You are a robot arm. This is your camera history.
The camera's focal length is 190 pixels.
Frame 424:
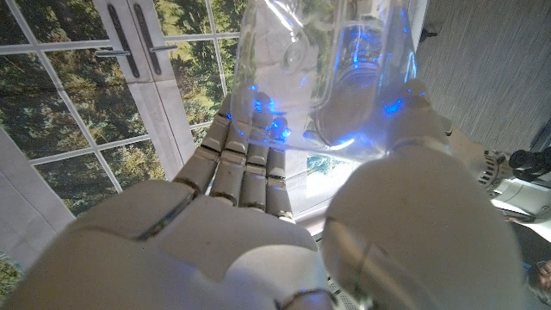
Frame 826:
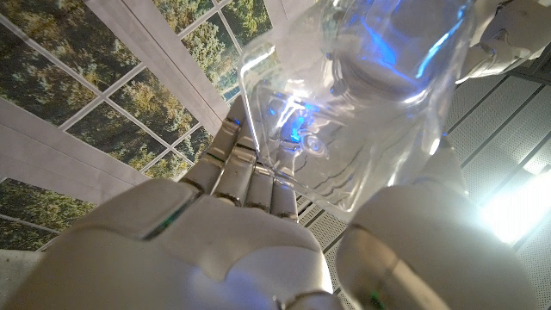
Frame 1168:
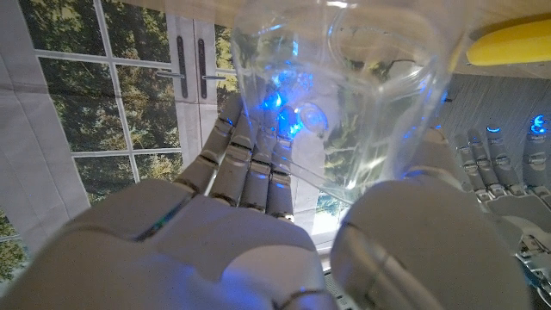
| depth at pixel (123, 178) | 51 cm |
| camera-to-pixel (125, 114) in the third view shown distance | 45 cm |
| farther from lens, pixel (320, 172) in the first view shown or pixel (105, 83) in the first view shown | pixel (320, 172) in the first view shown |
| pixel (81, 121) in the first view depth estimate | 43 cm |
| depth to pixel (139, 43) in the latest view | 42 cm |
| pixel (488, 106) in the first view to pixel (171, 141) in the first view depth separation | 106 cm |
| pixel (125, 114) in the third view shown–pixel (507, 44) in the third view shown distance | 66 cm |
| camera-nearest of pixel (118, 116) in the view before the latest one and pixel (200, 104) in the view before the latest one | pixel (118, 116) in the view before the latest one |
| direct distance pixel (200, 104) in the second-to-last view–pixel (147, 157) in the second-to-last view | 21 cm |
